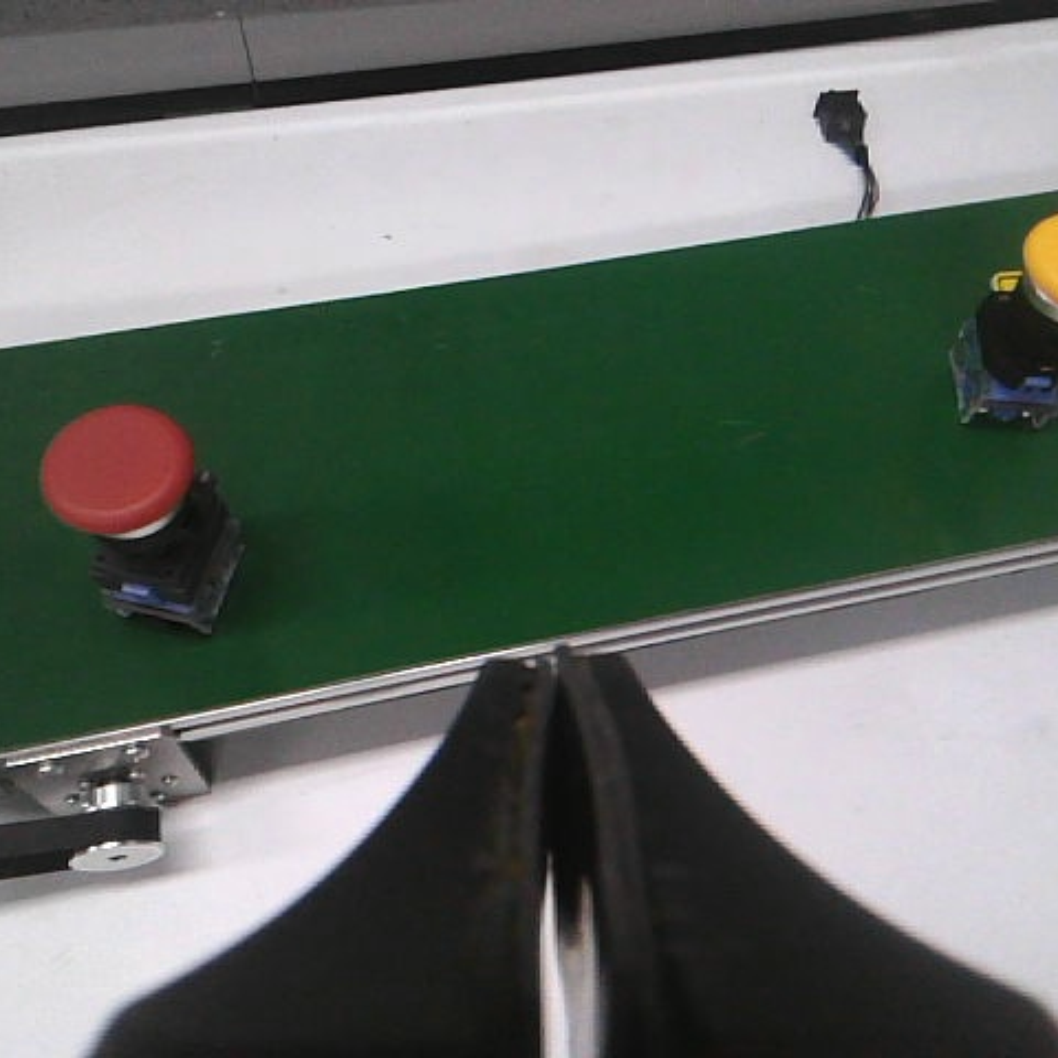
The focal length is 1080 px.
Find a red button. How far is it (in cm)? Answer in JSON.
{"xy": [117, 468], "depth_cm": 28.2}
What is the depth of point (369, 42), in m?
0.53
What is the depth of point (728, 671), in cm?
41.4
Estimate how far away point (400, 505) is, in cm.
36.2
